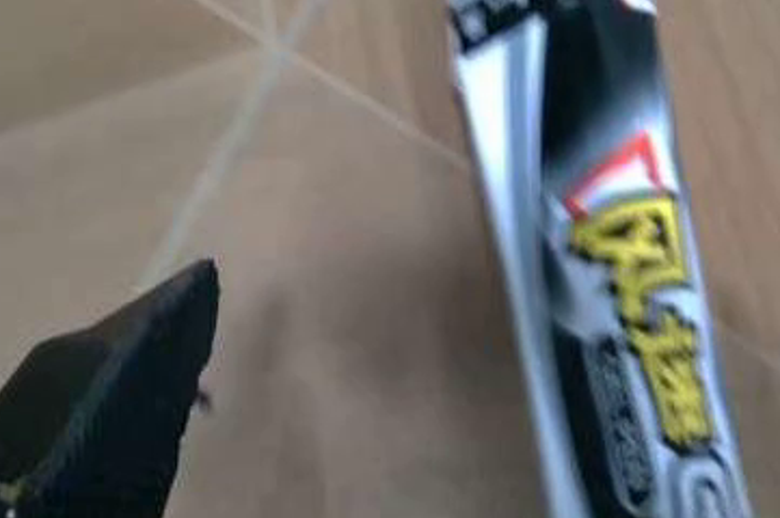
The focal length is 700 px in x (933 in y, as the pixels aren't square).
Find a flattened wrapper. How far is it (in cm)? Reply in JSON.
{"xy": [623, 335], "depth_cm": 12.7}
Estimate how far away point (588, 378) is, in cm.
12.7
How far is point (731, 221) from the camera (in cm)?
17.0
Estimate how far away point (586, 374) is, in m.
0.13
